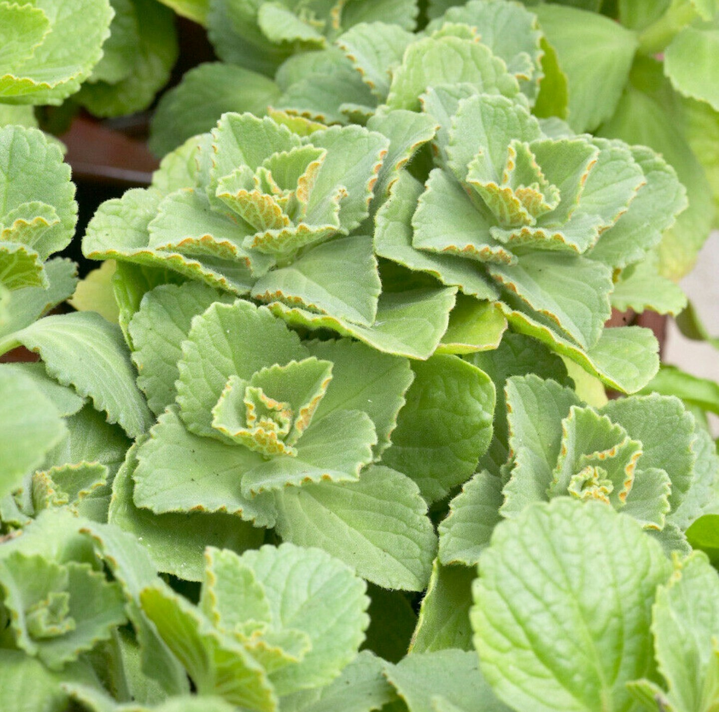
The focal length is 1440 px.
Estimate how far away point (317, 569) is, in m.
0.348
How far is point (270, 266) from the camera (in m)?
0.422
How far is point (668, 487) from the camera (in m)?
0.399
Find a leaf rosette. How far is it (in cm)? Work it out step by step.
Pixel: (267, 441)
Opposite edges: (129, 331), (434, 547)
Size in pixels = √((434 - 129)² + (547 - 331)²) = 374 px
Actual size ≈ 10.2 cm
Distance from the camera = focal length × actual size / size in pixels = 1440 × 10.2 / 374 = 39.3 cm
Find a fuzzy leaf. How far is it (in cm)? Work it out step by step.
Pixel: (392, 321)
Opposite edges: (272, 313), (448, 320)
Size in pixels = √((448 - 272)² + (320 - 313)²) = 176 px
Actual size ≈ 4.9 cm
Distance from the camera = focal length × actual size / size in pixels = 1440 × 4.9 / 176 = 40.1 cm
